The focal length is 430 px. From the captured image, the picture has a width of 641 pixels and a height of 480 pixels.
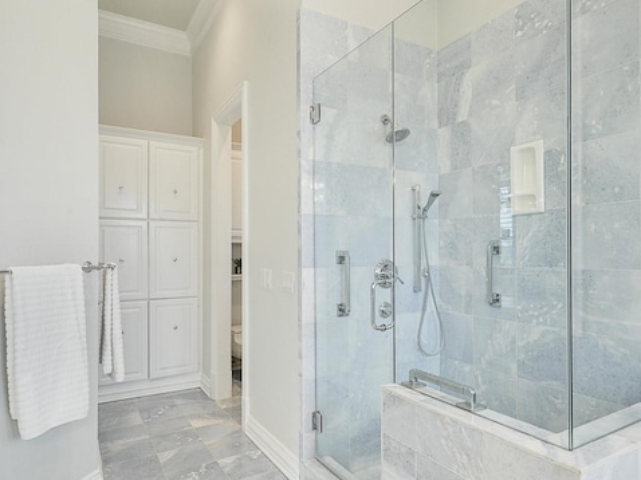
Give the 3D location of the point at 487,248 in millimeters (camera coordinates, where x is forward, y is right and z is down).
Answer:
(2069, 811, 43)

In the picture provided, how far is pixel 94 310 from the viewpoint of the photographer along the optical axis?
221cm

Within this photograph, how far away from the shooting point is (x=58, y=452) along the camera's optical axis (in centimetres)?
198

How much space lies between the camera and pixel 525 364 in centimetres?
188

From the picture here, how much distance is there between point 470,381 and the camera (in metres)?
1.87

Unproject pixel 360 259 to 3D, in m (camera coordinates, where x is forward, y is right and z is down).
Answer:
(2.17, 0.20, 0.10)

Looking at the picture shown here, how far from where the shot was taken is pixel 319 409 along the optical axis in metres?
2.23

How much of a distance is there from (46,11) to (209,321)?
2370mm

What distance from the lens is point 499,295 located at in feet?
6.72

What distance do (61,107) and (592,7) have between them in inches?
87.7

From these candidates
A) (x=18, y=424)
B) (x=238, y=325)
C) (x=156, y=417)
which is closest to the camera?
(x=18, y=424)

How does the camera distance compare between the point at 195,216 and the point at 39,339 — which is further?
the point at 195,216

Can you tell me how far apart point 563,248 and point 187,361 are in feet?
10.3

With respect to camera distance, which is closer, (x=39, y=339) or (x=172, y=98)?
(x=39, y=339)

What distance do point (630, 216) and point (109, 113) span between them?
13.3ft

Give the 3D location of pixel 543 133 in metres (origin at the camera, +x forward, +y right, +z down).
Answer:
(1.86, 0.98, -0.47)

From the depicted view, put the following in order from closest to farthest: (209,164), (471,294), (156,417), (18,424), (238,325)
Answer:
(18,424) → (471,294) → (156,417) → (209,164) → (238,325)

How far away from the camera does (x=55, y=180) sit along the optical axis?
2009 millimetres

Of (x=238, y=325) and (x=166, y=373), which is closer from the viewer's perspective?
(x=166, y=373)

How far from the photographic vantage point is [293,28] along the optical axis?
234 centimetres

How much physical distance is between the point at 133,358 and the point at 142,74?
8.41 ft

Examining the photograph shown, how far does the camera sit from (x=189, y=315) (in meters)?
3.78

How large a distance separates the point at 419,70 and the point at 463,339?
1.42 m
